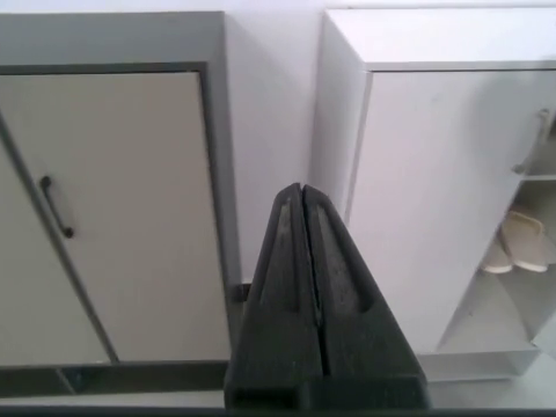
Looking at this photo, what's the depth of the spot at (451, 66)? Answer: 43.0 centimetres
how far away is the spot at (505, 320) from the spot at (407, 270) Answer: 44.4 centimetres
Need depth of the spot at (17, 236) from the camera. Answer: 57.4 centimetres
